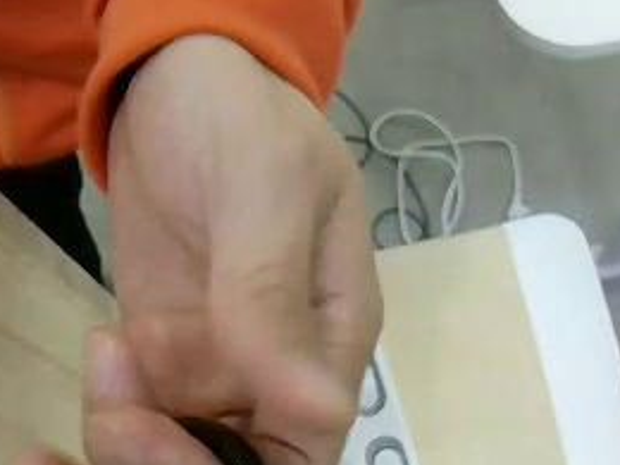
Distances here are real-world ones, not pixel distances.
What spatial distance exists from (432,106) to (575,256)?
115.4 centimetres

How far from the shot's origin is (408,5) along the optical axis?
1639 mm

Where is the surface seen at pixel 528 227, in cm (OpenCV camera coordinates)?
(11.2, -0.3, 43.4)

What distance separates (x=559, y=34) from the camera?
1.795 ft

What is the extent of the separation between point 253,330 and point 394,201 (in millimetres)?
1309

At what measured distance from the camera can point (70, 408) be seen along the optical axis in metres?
0.34

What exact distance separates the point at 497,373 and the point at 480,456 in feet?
0.14

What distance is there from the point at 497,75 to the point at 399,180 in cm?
28.5

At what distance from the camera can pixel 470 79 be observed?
1561mm

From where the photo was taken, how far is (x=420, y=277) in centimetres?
43.0

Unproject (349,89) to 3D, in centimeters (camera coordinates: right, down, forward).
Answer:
(7.4, -26.5, 158.1)

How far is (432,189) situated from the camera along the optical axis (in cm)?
148.4

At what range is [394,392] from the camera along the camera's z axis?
0.38 metres

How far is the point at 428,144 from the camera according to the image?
1.52m

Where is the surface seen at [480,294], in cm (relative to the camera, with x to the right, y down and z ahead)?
(8.5, 3.0, 42.4)

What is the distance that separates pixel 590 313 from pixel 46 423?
0.860 feet

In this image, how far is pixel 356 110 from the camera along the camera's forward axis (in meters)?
1.56
